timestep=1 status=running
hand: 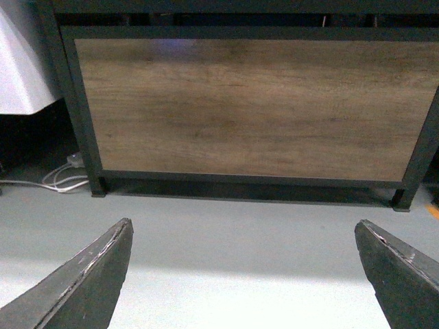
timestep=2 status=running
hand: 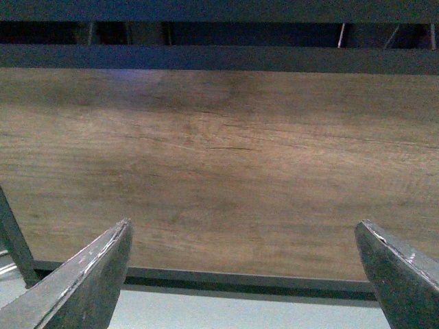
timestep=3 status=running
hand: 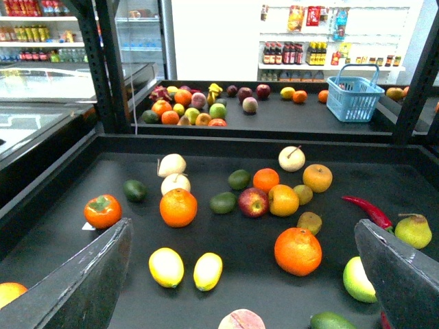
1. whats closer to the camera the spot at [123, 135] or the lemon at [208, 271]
The lemon at [208, 271].
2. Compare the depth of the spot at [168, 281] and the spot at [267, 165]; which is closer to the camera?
The spot at [168, 281].
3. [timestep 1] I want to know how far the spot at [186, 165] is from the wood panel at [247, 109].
25.8 centimetres.
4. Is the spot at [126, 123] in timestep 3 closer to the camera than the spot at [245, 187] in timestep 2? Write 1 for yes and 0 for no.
0
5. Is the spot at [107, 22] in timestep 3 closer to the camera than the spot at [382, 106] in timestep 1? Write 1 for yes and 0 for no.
0
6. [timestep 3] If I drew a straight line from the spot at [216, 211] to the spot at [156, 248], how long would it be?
18.7 centimetres.
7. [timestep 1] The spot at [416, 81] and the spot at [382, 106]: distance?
9.3 centimetres.
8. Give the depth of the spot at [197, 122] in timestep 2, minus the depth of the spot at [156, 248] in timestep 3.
-24.7 centimetres.
